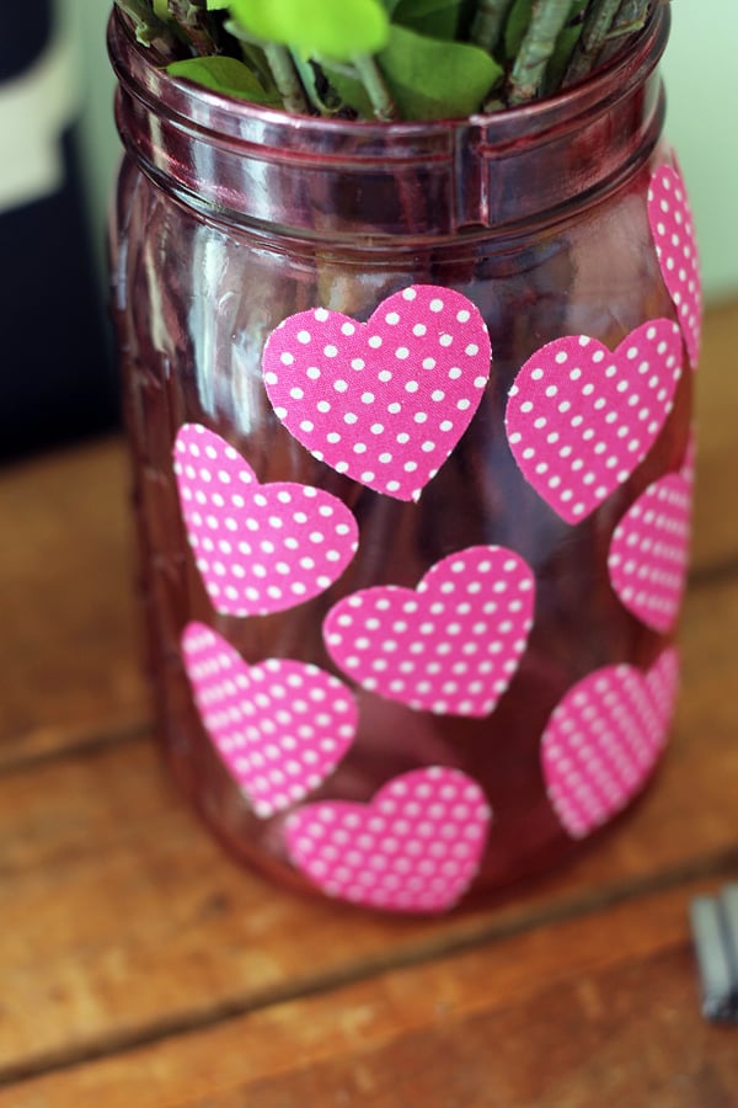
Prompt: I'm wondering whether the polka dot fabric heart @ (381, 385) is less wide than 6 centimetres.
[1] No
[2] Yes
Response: 2

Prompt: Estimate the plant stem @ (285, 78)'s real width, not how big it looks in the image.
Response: 0.4 centimetres.

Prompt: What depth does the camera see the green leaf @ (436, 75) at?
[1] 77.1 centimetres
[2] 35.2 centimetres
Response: 2

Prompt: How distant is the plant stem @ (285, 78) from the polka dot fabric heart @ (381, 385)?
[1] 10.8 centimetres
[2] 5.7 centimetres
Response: 2

